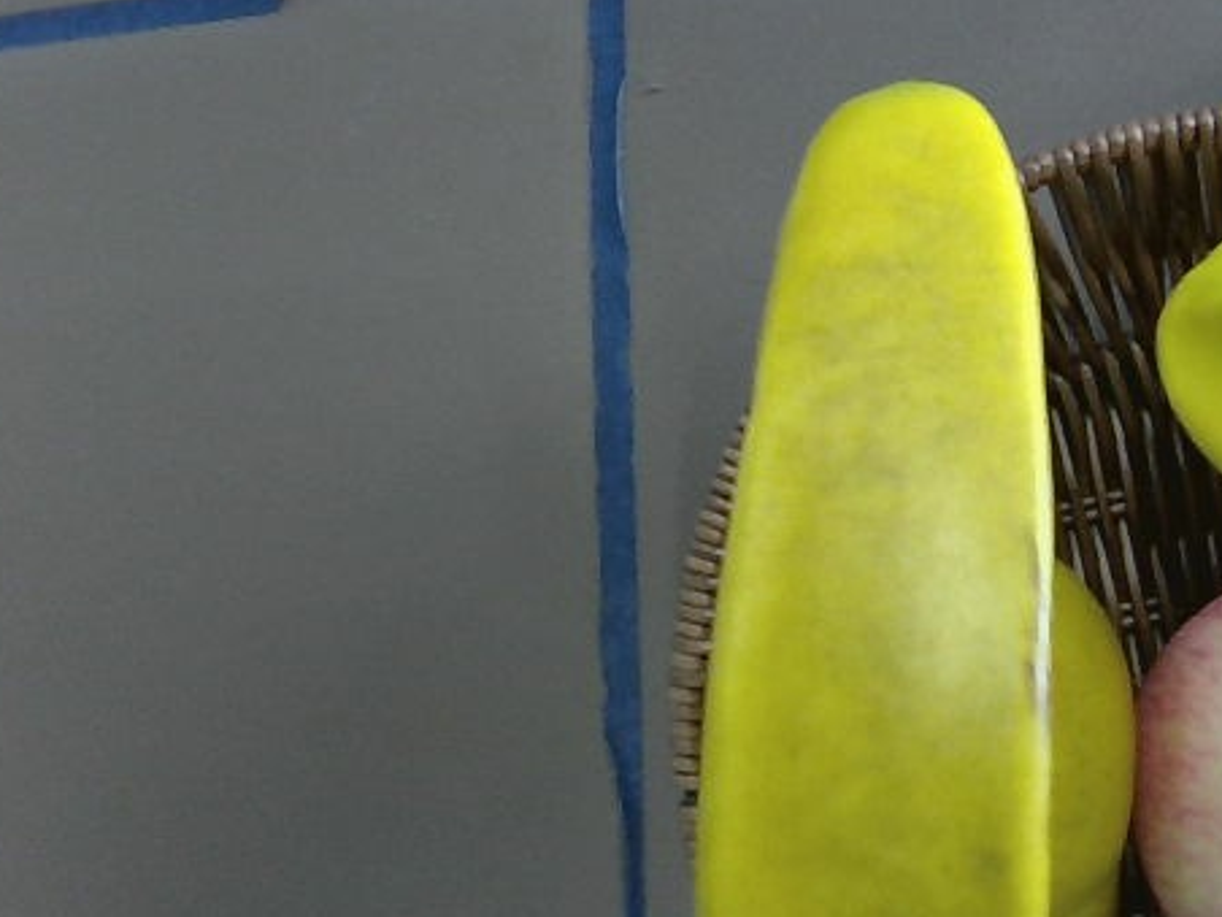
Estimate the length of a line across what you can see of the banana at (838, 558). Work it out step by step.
True size ~ 2.8 cm
Opposite edges: (725, 557), (1049, 560)
Size in pixels = sqrt((1049 - 725)**2 + (560 - 557)**2) = 324 px
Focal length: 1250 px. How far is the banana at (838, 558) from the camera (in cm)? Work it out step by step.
Depth = focal length * true size / size in pixels = 1250 * 2.8 / 324 = 10.8 cm
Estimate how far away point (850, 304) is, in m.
0.120
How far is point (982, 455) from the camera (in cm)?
10.8
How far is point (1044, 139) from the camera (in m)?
0.292
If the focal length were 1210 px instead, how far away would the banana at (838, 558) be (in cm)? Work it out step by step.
Depth = focal length * true size / size in pixels = 1210 * 2.8 / 324 = 10.5 cm
